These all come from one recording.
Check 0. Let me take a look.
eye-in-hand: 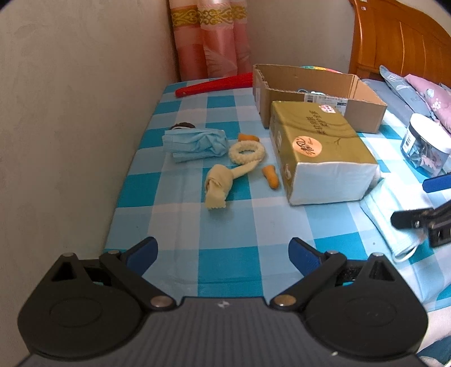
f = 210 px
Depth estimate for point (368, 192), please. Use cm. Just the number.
20.5

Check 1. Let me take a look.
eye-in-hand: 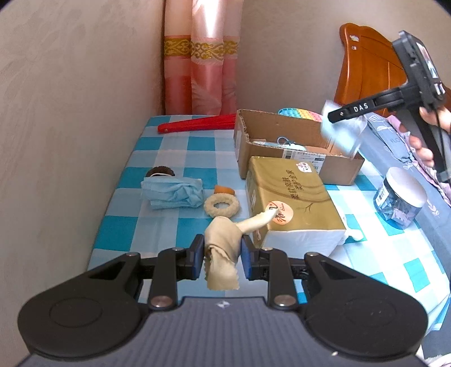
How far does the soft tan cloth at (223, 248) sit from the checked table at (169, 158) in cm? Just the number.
28.1

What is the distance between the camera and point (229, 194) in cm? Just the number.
30.0

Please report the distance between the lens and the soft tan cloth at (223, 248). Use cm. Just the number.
13.3

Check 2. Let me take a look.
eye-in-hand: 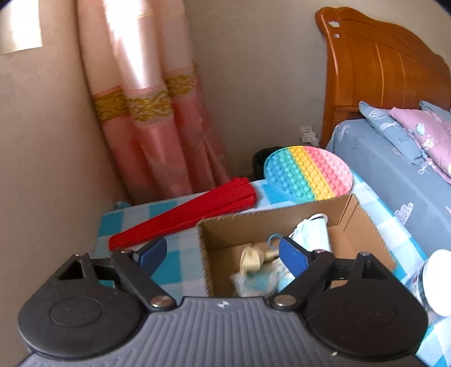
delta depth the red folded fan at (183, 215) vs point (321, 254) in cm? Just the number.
26.1

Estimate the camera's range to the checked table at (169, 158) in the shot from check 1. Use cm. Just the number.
37.8

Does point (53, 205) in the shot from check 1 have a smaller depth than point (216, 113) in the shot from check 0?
yes

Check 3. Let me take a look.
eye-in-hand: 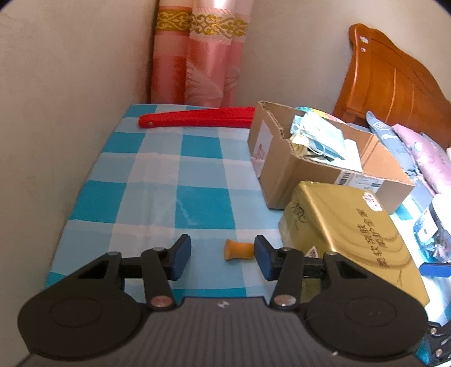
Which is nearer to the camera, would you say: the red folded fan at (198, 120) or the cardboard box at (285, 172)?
cardboard box

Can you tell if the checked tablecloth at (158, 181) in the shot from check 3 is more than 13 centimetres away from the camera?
yes

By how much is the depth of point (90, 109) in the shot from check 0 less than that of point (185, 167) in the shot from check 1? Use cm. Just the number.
17.9

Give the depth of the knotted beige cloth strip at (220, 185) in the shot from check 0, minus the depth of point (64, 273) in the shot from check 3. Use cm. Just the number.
8.9

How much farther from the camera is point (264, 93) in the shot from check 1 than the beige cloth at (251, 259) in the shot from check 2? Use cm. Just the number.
91.6

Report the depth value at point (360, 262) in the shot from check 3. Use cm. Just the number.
10.8

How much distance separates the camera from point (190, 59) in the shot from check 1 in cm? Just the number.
54.7

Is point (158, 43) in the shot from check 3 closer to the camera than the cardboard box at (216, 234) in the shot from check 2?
no

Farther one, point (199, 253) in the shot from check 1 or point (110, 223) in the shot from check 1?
point (110, 223) in the shot from check 1

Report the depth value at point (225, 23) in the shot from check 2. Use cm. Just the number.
72.9

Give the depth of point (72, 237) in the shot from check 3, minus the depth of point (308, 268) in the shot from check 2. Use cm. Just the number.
7.1

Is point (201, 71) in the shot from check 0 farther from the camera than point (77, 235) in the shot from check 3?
yes

